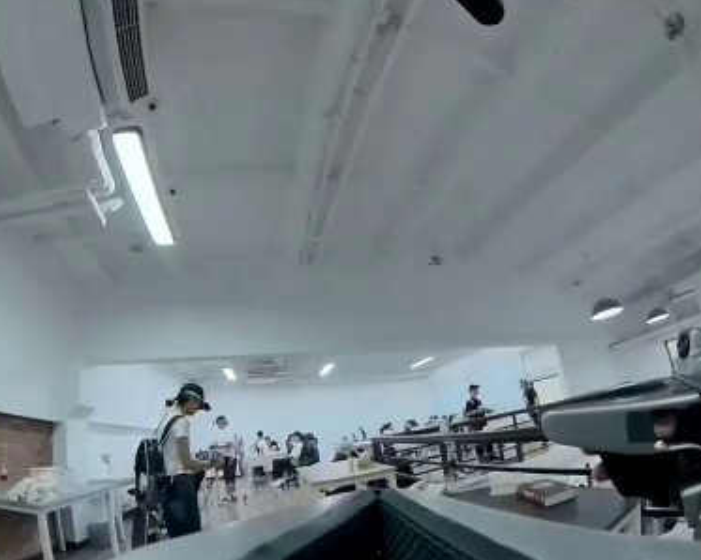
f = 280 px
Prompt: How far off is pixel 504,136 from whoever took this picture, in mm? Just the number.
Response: 2748

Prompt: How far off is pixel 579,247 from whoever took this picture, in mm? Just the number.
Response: 4411

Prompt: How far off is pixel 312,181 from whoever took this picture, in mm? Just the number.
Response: 2958

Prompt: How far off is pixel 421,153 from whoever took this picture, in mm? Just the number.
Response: 2933

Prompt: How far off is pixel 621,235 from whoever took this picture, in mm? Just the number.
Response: 4062

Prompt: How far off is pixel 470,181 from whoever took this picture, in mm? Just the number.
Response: 3284

